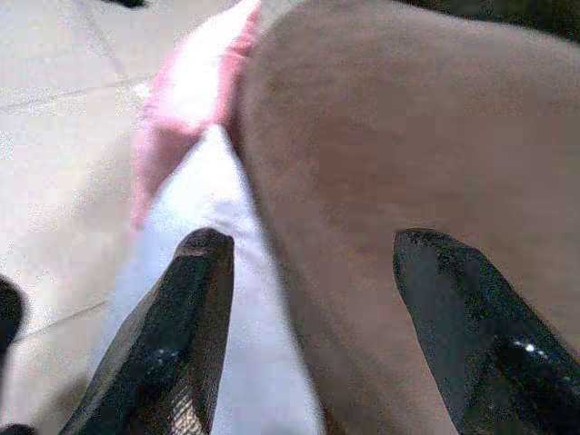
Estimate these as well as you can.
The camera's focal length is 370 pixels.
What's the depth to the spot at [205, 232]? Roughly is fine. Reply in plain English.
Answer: The camera sees the spot at [205, 232] at a depth of 9 cm.
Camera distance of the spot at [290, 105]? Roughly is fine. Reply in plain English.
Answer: Looking through the camera, the spot at [290, 105] is about 30 cm away.
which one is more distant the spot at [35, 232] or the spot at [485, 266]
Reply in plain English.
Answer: Given the spot at [35, 232] and the spot at [485, 266], the farther one from the lens is the spot at [35, 232].
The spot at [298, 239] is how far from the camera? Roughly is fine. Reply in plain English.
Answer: In this image, the depth of the spot at [298, 239] is roughly 24 cm.
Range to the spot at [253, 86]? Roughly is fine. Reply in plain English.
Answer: From the viewpoint of this photo, the spot at [253, 86] is 34 cm away.
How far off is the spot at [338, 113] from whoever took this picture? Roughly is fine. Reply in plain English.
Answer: Relative to the camera, the spot at [338, 113] sits at a depth of 28 cm.
